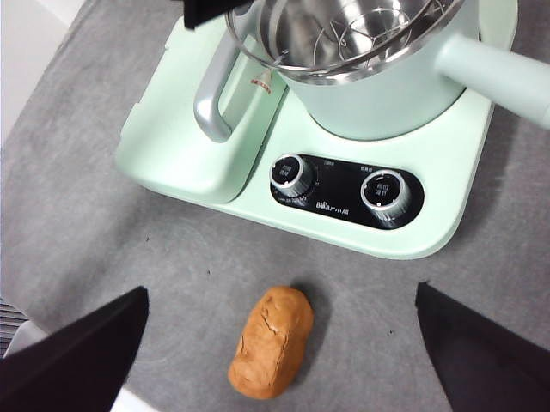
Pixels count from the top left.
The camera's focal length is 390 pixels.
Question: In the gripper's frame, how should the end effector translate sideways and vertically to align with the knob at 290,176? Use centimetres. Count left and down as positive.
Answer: -0.7, +2.2

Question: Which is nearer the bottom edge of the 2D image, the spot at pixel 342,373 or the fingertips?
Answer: The spot at pixel 342,373.

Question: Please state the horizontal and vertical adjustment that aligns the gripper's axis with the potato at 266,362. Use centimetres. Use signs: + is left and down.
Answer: +1.3, +15.3

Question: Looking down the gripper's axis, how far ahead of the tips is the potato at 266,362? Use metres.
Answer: 0.134

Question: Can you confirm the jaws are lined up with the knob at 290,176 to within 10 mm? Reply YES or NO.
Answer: NO.

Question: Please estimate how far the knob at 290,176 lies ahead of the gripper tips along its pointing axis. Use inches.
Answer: 8.1

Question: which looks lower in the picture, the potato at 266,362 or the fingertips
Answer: The potato at 266,362.

